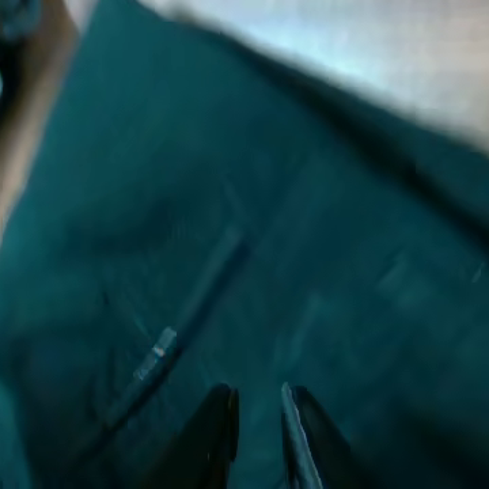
The dark cloth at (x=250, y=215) — how far ahead of the fingertips along the approach axis? I need it in inches.
Answer: about 4.0 in
Estimate the vertical offset, in the gripper's frame, from the end-effector axis to the dark cloth. I need it in inches.
Answer: 0.2 in up
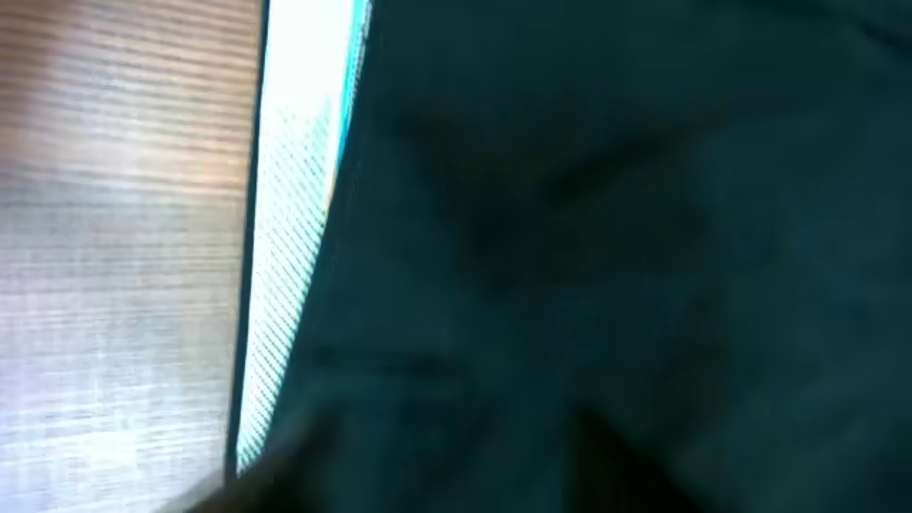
The dark cloth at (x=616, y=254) — how far ahead of the fingertips along the approach axis? I need it in inches.
Answer: about 2.8 in
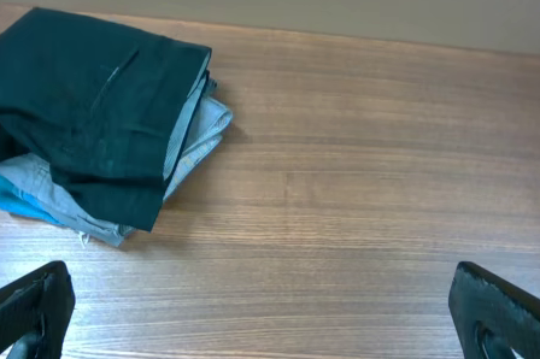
The dark cloth at (x=69, y=93) — how far ahead of the fingertips along the approach axis? I need it in inches.
Answer: about 13.4 in
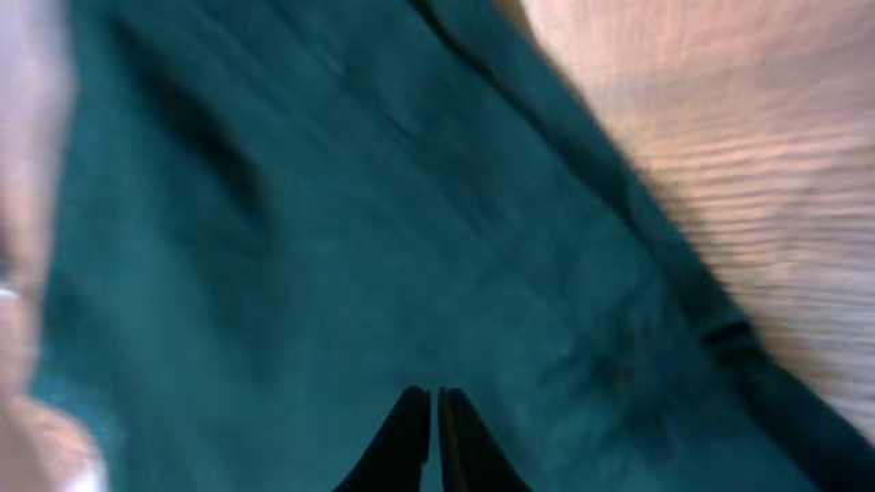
The dark cloth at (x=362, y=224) — how far ahead of the fingertips along the approach axis? I need it in inches.
Answer: about 3.1 in
